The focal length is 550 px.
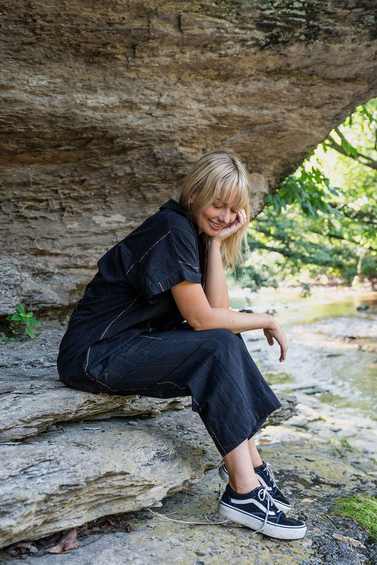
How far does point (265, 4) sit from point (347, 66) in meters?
0.92

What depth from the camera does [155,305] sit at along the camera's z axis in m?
2.93

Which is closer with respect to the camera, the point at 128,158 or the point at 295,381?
the point at 128,158

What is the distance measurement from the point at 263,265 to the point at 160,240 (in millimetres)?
6695

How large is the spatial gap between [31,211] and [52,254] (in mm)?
396

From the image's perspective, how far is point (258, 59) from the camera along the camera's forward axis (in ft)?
14.3

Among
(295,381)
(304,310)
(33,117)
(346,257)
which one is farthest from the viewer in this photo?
(304,310)

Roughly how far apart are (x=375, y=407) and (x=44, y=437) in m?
6.85

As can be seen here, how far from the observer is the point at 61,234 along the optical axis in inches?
184

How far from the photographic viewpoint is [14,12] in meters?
3.78

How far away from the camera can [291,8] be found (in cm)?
419

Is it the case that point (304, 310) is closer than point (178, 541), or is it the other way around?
point (178, 541)

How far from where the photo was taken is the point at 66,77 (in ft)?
13.5

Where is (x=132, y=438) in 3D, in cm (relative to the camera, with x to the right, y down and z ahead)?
(-29, 81, 289)

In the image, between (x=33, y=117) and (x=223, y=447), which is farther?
(x=33, y=117)

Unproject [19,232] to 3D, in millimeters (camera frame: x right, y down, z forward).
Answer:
(-1400, -418, 4537)

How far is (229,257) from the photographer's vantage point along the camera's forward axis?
10.8 feet

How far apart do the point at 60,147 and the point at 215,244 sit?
6.42ft

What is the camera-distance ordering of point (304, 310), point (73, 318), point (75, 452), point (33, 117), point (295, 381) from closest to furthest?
1. point (75, 452)
2. point (73, 318)
3. point (33, 117)
4. point (295, 381)
5. point (304, 310)

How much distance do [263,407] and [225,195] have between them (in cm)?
113

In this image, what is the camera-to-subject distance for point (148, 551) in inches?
97.0

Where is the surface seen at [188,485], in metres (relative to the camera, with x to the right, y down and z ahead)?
(0.00, 1.11, 3.02)

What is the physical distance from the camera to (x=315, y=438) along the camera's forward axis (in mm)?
5588
